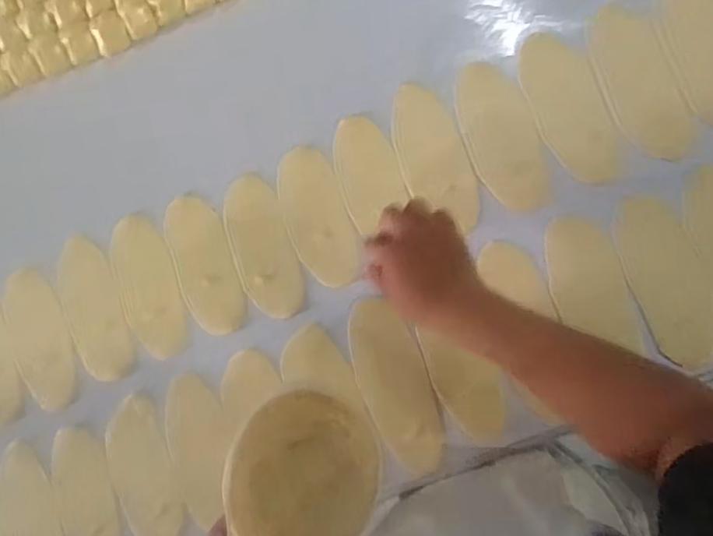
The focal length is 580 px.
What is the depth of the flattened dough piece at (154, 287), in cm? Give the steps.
Edge pixels: (127, 216), (169, 356)
Actual span ≈ 18.3 cm
Apparent span = sqrt((169 - 127)^2 + (356 - 216)^2) = 146 px
Depth = focal length * actual span / apparent span = 580 * 18.3 / 146 = 72.7 cm
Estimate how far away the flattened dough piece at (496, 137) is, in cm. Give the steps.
Edge pixels: (475, 62), (527, 209)
Actual span ≈ 18.1 cm
Apparent span = sqrt((527 - 475)^2 + (209 - 62)^2) = 156 px
Depth = focal length * actual span / apparent span = 580 * 18.1 / 156 = 67.3 cm
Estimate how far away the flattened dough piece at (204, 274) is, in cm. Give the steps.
Edge pixels: (183, 196), (225, 334)
Actual span ≈ 17.9 cm
Apparent span = sqrt((225 - 183)^2 + (334 - 196)^2) = 144 px
Depth = focal length * actual span / apparent span = 580 * 17.9 / 144 = 72.1 cm
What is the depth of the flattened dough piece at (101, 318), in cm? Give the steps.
Edge pixels: (71, 239), (115, 380)
Actual span ≈ 18.8 cm
Apparent span = sqrt((115 - 71)^2 + (380 - 239)^2) = 148 px
Depth = focal length * actual span / apparent span = 580 * 18.8 / 148 = 73.7 cm
